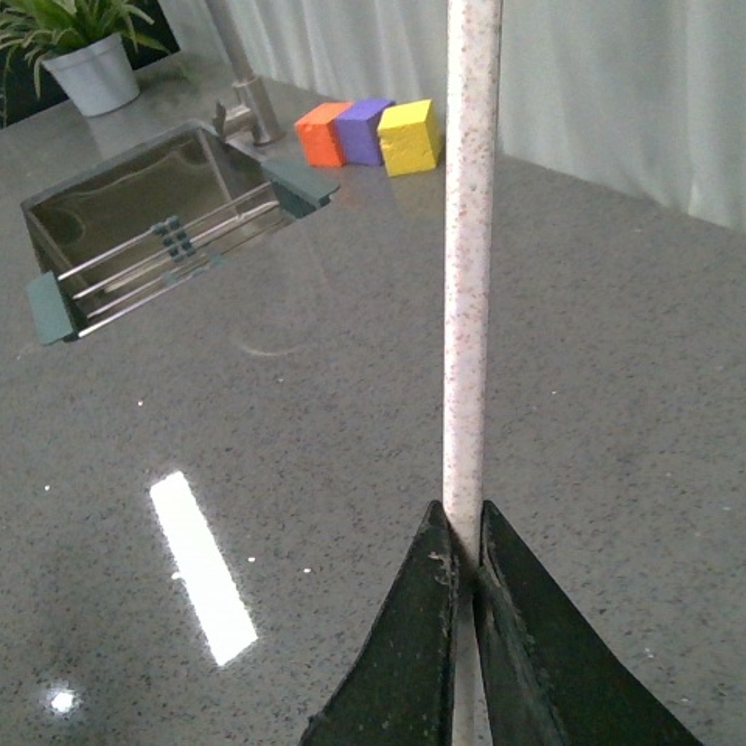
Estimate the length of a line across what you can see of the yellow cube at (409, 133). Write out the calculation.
Actual size ≈ 7.8 cm
Opposite edges: (404, 105), (416, 171)
Size in pixels = √((416 − 404)² + (171 − 105)²) = 67 px
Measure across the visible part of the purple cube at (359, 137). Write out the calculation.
Actual size ≈ 7.5 cm
Opposite edges: (356, 162), (366, 100)
Size in pixels = √((366 − 356)² + (162 − 100)²) = 63 px
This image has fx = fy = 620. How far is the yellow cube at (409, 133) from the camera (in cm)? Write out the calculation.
Distance from the camera = focal length × actual size / size in pixels = 620 × 7.8 / 67 = 72.2 cm
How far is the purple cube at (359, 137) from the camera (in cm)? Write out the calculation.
Distance from the camera = focal length × actual size / size in pixels = 620 × 7.5 / 63 = 73.8 cm
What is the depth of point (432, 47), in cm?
73.0
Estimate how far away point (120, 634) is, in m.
0.381
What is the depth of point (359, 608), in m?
0.349
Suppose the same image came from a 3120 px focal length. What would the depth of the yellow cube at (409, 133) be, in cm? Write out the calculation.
Distance from the camera = focal length × actual size / size in pixels = 3120 × 7.8 / 67 = 363.2 cm
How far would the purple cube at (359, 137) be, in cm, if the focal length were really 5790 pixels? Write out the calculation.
Distance from the camera = focal length × actual size / size in pixels = 5790 × 7.5 / 63 = 689.3 cm
